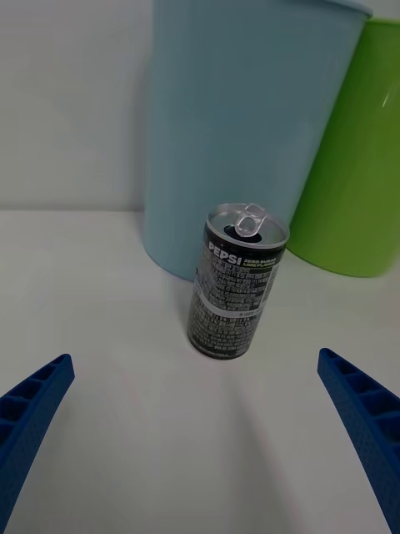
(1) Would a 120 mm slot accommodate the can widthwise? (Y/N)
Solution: Y
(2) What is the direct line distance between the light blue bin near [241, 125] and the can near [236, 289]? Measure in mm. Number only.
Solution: 117
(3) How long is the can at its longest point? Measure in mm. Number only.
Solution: 113
